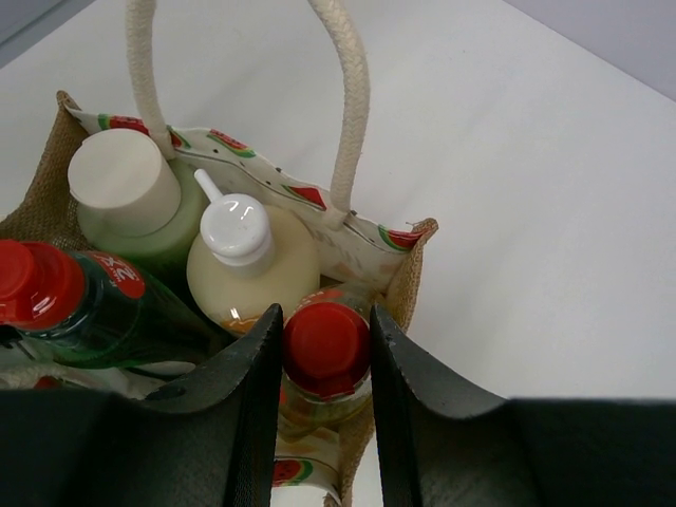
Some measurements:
Please determine whether point (303, 465) is closer to the camera than point (70, 154). True or false? true
Please determine whether point (340, 245) is closer to the camera than point (475, 212). True or false? true
Give me the depth of point (297, 239). A rough figure will do. Tell me briefly. The depth is 238mm.
How far would I have to move to get from point (70, 154) to point (303, 465) in a straight line? A rough figure will do. Tell me briefly. My estimate is 199mm.
Estimate the camera's range to point (248, 295). A rough figure will do. Tell me briefly. 221mm, roughly.
